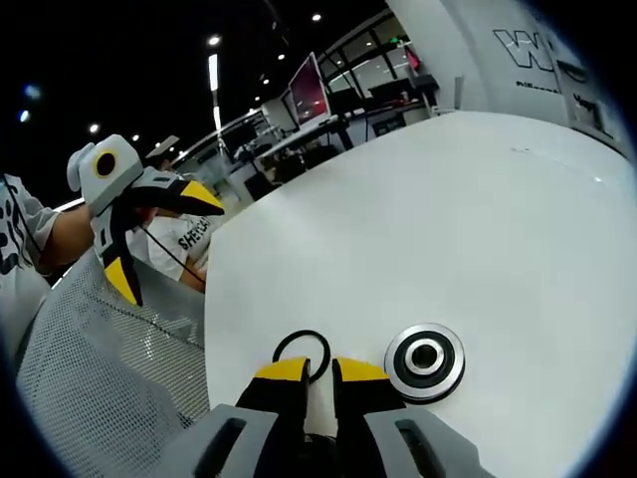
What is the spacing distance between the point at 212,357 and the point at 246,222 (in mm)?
321

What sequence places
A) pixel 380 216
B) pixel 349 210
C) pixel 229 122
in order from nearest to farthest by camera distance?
1. pixel 380 216
2. pixel 349 210
3. pixel 229 122

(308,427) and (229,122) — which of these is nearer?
(308,427)

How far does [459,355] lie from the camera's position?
0.076 m

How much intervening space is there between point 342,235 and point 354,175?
20.5 cm

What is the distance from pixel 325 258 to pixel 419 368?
148 millimetres

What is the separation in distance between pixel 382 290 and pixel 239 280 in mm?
180

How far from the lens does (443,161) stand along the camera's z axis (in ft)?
0.950

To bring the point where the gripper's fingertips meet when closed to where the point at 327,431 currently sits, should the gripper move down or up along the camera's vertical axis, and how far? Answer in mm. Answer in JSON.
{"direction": "down", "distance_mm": 37}

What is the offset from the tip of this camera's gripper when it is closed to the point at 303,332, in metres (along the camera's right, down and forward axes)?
(-0.017, -0.003, 0.026)

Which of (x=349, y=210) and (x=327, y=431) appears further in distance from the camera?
(x=349, y=210)

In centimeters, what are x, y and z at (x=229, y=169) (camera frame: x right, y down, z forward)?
(-162.3, -149.8, 329.9)

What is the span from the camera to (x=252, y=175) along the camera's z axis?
3.242 meters

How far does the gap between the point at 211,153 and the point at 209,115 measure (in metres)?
0.936

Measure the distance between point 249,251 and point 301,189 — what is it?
8.26 inches

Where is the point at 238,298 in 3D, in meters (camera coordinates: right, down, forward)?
(-0.093, 0.050, 0.222)

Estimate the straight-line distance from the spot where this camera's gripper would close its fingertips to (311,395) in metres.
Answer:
0.032

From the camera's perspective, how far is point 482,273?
120 millimetres

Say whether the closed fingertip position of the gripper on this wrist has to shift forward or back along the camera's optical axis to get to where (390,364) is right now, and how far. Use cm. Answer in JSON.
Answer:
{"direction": "back", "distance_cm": 3.5}

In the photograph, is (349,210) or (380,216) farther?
(349,210)

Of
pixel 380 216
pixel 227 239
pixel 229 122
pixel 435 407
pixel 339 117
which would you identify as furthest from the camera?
pixel 229 122

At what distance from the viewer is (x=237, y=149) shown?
2955mm

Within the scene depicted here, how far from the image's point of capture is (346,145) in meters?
0.732

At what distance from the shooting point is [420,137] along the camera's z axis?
0.450 meters

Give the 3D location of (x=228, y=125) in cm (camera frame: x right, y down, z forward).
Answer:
(-208.2, -289.4, 380.1)

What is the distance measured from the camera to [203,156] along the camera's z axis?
12.554 feet

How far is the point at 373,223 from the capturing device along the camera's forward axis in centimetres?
22.7
